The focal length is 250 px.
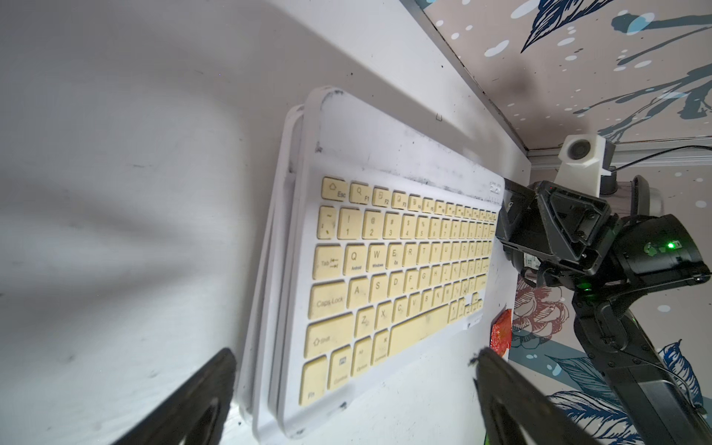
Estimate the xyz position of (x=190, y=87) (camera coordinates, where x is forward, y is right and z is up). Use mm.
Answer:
(107, -70, 52)

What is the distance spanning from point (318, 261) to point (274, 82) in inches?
3.62

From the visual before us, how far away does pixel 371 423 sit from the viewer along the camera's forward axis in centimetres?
22.5

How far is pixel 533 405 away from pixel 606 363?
1.125 feet

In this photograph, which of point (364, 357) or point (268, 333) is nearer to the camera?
point (268, 333)

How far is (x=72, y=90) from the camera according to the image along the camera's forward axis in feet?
0.273

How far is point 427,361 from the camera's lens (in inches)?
11.73

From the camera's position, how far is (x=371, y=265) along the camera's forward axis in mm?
137

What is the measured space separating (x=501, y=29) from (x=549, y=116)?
0.939 ft

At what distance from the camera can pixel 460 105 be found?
0.981 ft

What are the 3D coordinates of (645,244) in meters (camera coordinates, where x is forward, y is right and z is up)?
(0.257, 0.301, -0.026)

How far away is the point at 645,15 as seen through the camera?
0.255 meters

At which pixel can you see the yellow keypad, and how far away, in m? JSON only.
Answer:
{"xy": [384, 269], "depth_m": 0.147}

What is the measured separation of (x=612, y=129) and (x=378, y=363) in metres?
0.651

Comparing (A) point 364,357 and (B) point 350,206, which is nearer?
(B) point 350,206

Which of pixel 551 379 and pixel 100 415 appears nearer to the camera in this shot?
pixel 100 415

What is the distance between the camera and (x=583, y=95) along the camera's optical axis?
40.1 cm

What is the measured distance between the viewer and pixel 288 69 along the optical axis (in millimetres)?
137
